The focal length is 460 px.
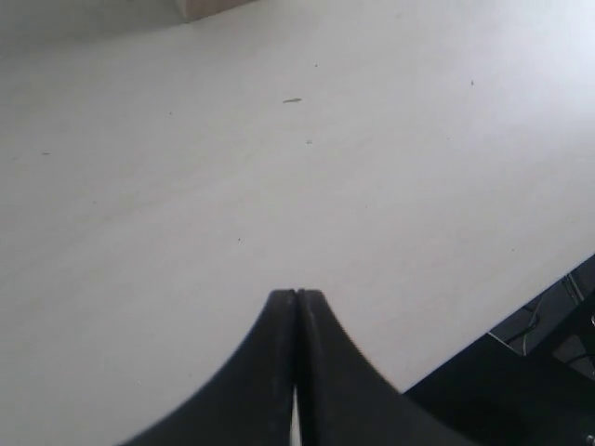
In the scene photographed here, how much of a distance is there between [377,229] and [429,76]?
132mm

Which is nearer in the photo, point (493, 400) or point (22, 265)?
point (22, 265)

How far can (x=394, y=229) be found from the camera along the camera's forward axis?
1.104ft

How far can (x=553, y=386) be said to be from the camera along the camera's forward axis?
487mm

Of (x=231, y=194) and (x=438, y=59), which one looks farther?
(x=438, y=59)

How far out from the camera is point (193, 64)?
32.1 centimetres

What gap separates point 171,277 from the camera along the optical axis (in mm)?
295

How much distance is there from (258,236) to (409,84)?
0.17 m

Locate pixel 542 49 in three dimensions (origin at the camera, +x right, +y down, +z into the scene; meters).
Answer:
(0.212, -0.131, 0.397)

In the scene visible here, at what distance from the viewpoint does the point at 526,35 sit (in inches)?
15.55

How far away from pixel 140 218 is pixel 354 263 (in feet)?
0.49

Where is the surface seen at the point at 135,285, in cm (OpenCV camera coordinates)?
(-10.1, 5.2, 28.9)

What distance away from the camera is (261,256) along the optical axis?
310mm

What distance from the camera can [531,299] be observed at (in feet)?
1.16

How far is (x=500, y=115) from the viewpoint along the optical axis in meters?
0.38

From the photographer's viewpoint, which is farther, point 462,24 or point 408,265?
point 462,24

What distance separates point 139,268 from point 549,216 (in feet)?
1.03
